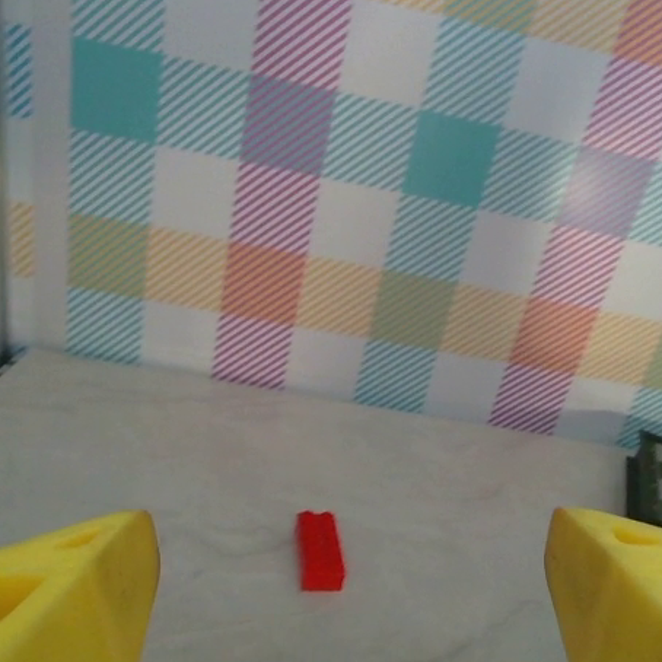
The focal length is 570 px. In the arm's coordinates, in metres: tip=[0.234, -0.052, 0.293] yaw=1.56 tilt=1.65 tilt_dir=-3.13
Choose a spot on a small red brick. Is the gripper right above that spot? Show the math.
Small red brick: at (320, 550)
Where the gripper would land: below the image
Error right in the image: about 0.033 m
Error up in the image: about 0.272 m
Image right, in the arm's axes = (cos(yaw), sin(yaw)) = (cos(1.56), sin(1.56)) = (0.011, 1.000)
Image up, in the arm's axes = (-sin(yaw), cos(yaw)) = (-1.000, 0.011)
Move = error right * image right + error up * image up = 0.033 * (0.011, 1.000) + 0.272 * (-1.000, 0.011) = (-0.272, 0.036) m
Target = tip + move = (0.234, -0.052) + (-0.272, 0.036) = (-0.038, -0.016) m
Length of the move = sqrt((-0.272)^2 + 0.036^2) = 0.274 m
Lined up (within 0.02 m)? 0.274 >= 0.02, so no
